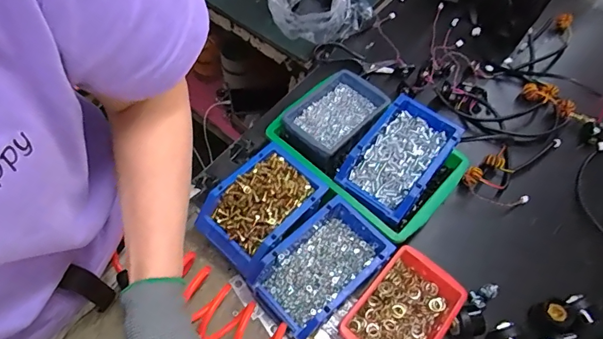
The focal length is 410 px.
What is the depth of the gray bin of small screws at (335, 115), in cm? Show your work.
Edges: (360, 76), (300, 153)
Physical size: about 14.4 cm
Size in the image = sqrt((360 - 300)^2 + (153 - 76)^2) = 98 px
Depth = focal length * physical size / size in the image = 410 * 14.4 / 98 = 60.2 cm
